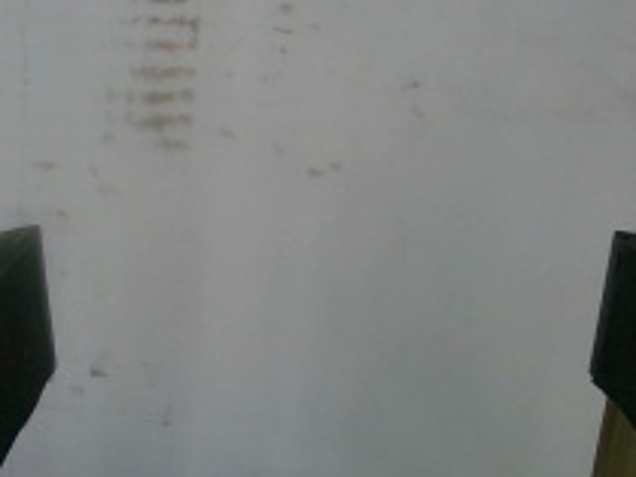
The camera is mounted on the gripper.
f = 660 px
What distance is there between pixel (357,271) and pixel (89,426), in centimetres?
15.2 centimetres
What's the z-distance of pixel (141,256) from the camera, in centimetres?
30.8 centimetres
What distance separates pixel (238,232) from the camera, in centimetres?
31.3 centimetres
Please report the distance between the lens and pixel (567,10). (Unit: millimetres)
318 millimetres
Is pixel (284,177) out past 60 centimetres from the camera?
no
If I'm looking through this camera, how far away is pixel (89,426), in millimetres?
319 millimetres
